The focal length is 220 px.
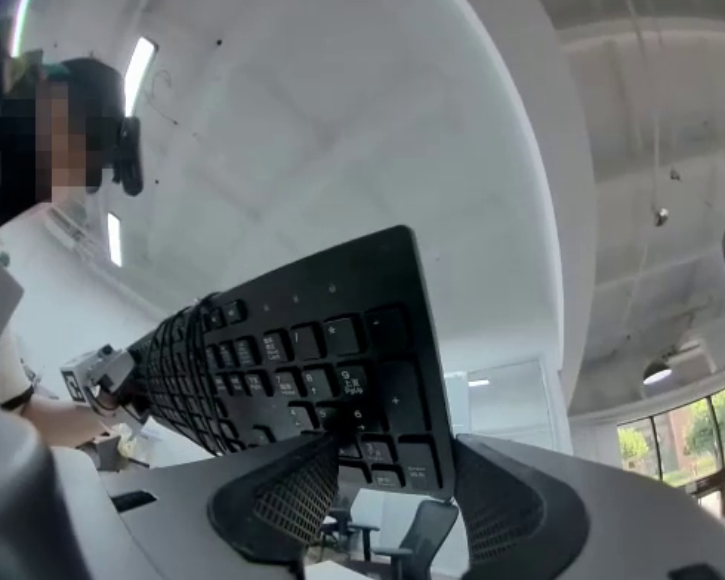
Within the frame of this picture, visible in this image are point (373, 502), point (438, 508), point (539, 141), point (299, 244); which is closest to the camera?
point (539, 141)

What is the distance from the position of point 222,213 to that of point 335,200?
5.677ft

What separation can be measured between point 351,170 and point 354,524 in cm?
322.6

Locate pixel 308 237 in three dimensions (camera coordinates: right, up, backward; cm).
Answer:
(-75.4, 73.7, -313.1)

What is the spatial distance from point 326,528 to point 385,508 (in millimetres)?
782

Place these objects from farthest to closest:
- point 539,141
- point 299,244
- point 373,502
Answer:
point 299,244 > point 373,502 > point 539,141

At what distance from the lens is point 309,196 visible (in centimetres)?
268.9

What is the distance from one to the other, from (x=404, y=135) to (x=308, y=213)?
1485 millimetres

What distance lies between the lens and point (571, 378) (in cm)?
172.6

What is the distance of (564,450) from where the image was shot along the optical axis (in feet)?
3.843

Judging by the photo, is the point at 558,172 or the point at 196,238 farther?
the point at 196,238

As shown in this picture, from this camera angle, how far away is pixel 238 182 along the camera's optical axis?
266.5 cm

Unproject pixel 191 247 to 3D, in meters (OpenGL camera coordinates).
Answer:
(-3.017, 0.821, -3.569)

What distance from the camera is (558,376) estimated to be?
171.7cm

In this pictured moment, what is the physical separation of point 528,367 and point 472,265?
60.01 inches

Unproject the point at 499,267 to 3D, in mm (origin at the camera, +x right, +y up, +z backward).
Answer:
(1864, 368, -2743)

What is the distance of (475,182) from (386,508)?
154.53 inches

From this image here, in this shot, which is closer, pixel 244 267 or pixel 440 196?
pixel 440 196

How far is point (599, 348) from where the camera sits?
2.828m

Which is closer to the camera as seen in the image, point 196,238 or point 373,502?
point 373,502

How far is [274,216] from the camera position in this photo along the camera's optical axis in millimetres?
2989

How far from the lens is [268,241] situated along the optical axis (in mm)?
3311

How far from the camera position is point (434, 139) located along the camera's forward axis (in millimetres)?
1970
